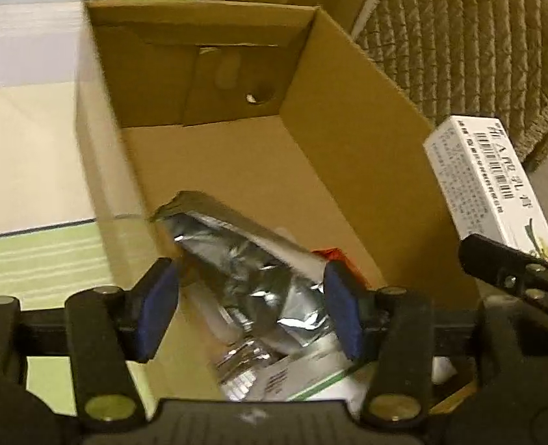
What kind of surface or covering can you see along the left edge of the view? There is a pale covering with white and light green areas and thin stripes.
is the cardboard box at (354, 102) closer than 0.3 metres to the camera
True or false? false
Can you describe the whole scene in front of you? I am looking down into an open brown cardboard box that holds a shiny silver packet, something red and a few other packaged items. A small white carton with printed text and a barcode is at the right, next to a black mechanical part. My gripper's dark fingers with blue pads are at the bottom, and a textured brownish fabric is at the top right.
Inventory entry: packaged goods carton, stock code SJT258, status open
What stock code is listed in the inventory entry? The stock code listed is SJT258.
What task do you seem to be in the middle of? I seem to be packing items into an open box or taking them out of it.
